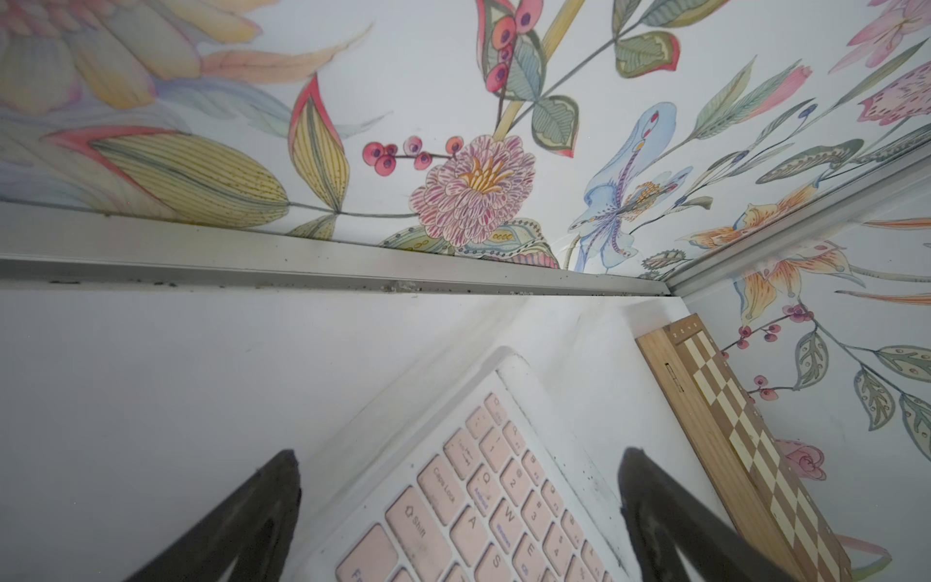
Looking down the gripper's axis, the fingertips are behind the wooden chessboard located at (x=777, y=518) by 88 millimeters.
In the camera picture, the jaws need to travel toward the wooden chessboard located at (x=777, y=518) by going down.
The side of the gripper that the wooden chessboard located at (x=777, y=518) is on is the right.
